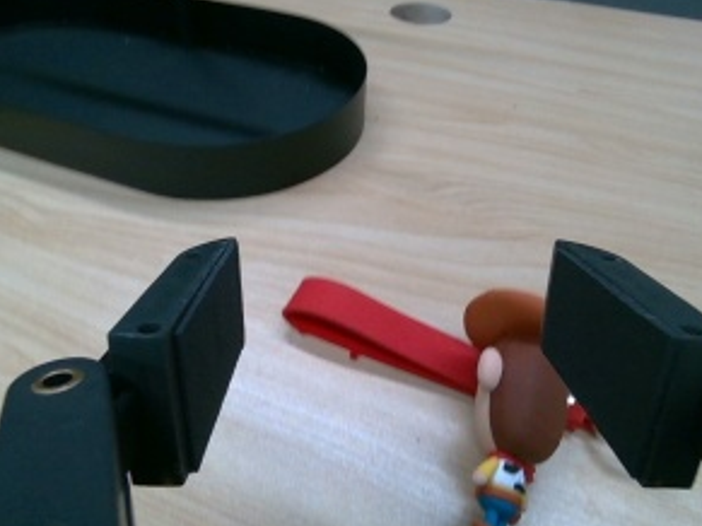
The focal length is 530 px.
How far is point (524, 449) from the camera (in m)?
0.14
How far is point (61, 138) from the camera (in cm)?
23.9
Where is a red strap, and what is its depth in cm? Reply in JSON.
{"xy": [331, 312], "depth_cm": 17.5}
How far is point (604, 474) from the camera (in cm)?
15.3
